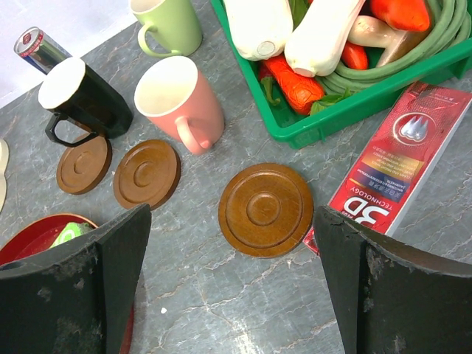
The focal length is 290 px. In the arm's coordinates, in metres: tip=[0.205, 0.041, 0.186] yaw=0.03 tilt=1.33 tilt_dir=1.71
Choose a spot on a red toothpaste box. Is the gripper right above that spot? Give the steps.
Red toothpaste box: at (376, 195)
Going straight down, the gripper lands at: (298, 258)
Gap right in the image ~ 0.082 m
Gap up in the image ~ 0.045 m
Image right, in the arm's axes = (cos(yaw), sin(yaw)) = (cos(0.03), sin(0.03)) = (1.000, 0.030)
Image up, in the arm's axes = (-sin(yaw), cos(yaw)) = (-0.030, 1.000)
Move = gap right * image right + gap up * image up = 0.082 * (1.000, 0.030) + 0.045 * (-0.030, 1.000) = (0.081, 0.047) m
Goal = tip + move = (0.205, 0.041) + (0.081, 0.047) = (0.286, 0.088) m
Distance to move = sqrt(0.081**2 + 0.047**2) = 0.094 m
Lined up (within 0.02 m)? 0.094 >= 0.02, so no
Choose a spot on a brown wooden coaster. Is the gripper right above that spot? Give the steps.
Brown wooden coaster: at (266, 203)
Going straight down, the gripper lands at: (298, 258)
Gap right in the image ~ -0.028 m
Gap up in the image ~ 0.062 m
Image right, in the arm's axes = (cos(yaw), sin(yaw)) = (cos(0.03), sin(0.03)) = (1.000, 0.030)
Image up, in the arm's axes = (-sin(yaw), cos(yaw)) = (-0.030, 1.000)
Move = gap right * image right + gap up * image up = -0.028 * (1.000, 0.030) + 0.062 * (-0.030, 1.000) = (-0.030, 0.061) m
Goal = tip + move = (0.205, 0.041) + (-0.030, 0.061) = (0.175, 0.102) m
Distance to move = sqrt((-0.030)**2 + 0.061**2) = 0.068 m
Lined up (within 0.02 m)? 0.068 >= 0.02, so no
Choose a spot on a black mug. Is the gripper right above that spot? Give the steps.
Black mug: at (79, 97)
Going straight down, the gripper lands at: (298, 258)
Gap right in the image ~ -0.247 m
Gap up in the image ~ 0.208 m
Image right, in the arm's axes = (cos(yaw), sin(yaw)) = (cos(0.03), sin(0.03)) = (1.000, 0.030)
Image up, in the arm's axes = (-sin(yaw), cos(yaw)) = (-0.030, 1.000)
Move = gap right * image right + gap up * image up = -0.247 * (1.000, 0.030) + 0.208 * (-0.030, 1.000) = (-0.253, 0.201) m
Goal = tip + move = (0.205, 0.041) + (-0.253, 0.201) = (-0.048, 0.242) m
Distance to move = sqrt((-0.253)**2 + 0.201**2) = 0.323 m
Lined up (within 0.02 m)? 0.323 >= 0.02, so no
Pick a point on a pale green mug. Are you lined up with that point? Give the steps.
Pale green mug: at (171, 20)
Going straight down, the gripper lands at: (298, 258)
Gap right in the image ~ -0.134 m
Gap up in the image ~ 0.334 m
Image right, in the arm's axes = (cos(yaw), sin(yaw)) = (cos(0.03), sin(0.03)) = (1.000, 0.030)
Image up, in the arm's axes = (-sin(yaw), cos(yaw)) = (-0.030, 1.000)
Move = gap right * image right + gap up * image up = -0.134 * (1.000, 0.030) + 0.334 * (-0.030, 1.000) = (-0.144, 0.330) m
Goal = tip + move = (0.205, 0.041) + (-0.144, 0.330) = (0.061, 0.371) m
Distance to move = sqrt((-0.144)**2 + 0.330**2) = 0.360 m
Lined up (within 0.02 m)? 0.360 >= 0.02, so no
